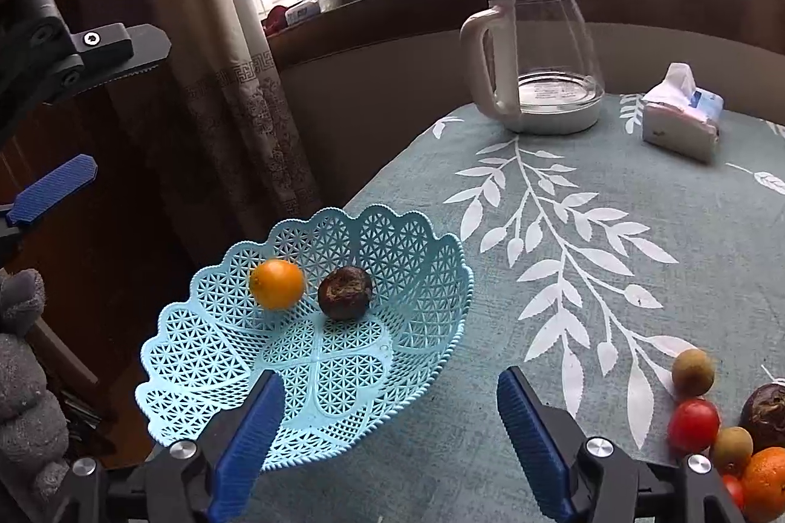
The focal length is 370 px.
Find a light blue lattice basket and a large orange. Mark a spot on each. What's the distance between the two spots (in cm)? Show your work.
Light blue lattice basket: pixel (349, 375), depth ≈ 22.8 cm
Large orange: pixel (274, 280), depth ≈ 24.9 cm
Gap in the image plane ≈ 8.1 cm
Depth gap = 24.9 - 22.8 = 2.1 cm
Distance = sqrt(gap in the image plane^2 + depth gap^2) = sqrt(8.1^2 + 2.1^2) = 8.4 cm
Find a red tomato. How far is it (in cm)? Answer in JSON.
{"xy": [695, 422], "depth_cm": 12.7}
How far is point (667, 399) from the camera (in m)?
0.159
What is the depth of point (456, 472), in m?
0.171
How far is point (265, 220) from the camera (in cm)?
115.2
